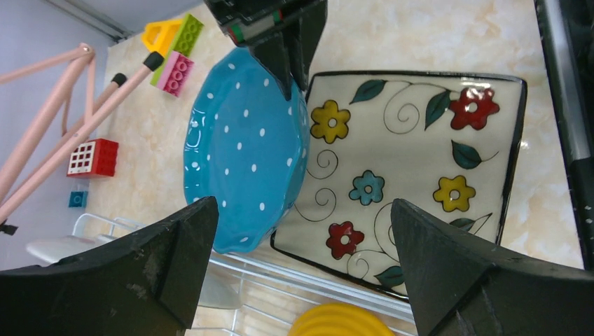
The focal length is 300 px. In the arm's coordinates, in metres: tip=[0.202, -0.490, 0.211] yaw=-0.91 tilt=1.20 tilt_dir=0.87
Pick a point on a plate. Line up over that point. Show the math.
Plate: pixel (415, 132)
Where the gripper would land: (390, 231)
Gap right in the image ≈ 0.036 m
Gap up in the image ≈ 0.094 m
Image right, in the arm's axes = (cos(yaw), sin(yaw)) = (cos(-0.91), sin(-0.91)) = (0.614, -0.790)
Image up, in the arm's axes = (-sin(yaw), cos(yaw)) = (0.790, 0.614)
Move = gap right · image right + gap up · image up = 0.036 · (0.614, -0.790) + 0.094 · (0.790, 0.614) = (0.096, 0.029) m
Target = tip + move = (0.202, -0.490) + (0.096, 0.029) = (0.298, -0.461) m
Distance to move = √(0.096² + 0.029²) = 0.100 m
Lined up already (within 0.02 m)? 0.100 ≥ 0.02, so no
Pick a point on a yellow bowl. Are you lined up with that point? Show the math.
Yellow bowl: pixel (333, 318)
Where the gripper would land: (390, 231)
Gap right in the image ≈ -0.049 m
Gap up in the image ≈ -0.079 m
Image right, in the arm's axes = (cos(yaw), sin(yaw)) = (cos(-0.91), sin(-0.91)) = (0.614, -0.790)
Image up, in the arm's axes = (-sin(yaw), cos(yaw)) = (0.790, 0.614)
Move = gap right · image right + gap up · image up = -0.049 · (0.614, -0.790) + (-0.079) · (0.790, 0.614) = (-0.092, -0.010) m
Target = tip + move = (0.202, -0.490) + (-0.092, -0.010) = (0.110, -0.500) m
Distance to move = √((-0.092)² + (-0.010)²) = 0.093 m
Lined up (within 0.02 m)? 0.093 ≥ 0.02, so no
